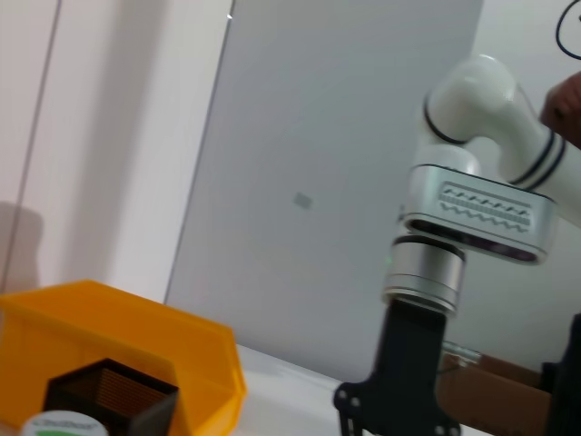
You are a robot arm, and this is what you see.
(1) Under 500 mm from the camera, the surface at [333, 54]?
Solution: nope
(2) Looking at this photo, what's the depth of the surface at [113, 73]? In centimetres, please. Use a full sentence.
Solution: In camera coordinates, the surface at [113, 73] has a depth of 68 cm.
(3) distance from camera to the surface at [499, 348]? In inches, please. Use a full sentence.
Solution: The surface at [499, 348] is at a depth of 109 in.
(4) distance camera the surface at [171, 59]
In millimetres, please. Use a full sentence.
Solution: Seen from the camera, the surface at [171, 59] lies at a depth of 806 mm.
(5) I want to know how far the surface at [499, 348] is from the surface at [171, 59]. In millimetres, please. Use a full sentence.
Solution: The 3D distance between the surface at [499, 348] and the surface at [171, 59] comes to 2476 mm.
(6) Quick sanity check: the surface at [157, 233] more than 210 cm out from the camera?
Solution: nope
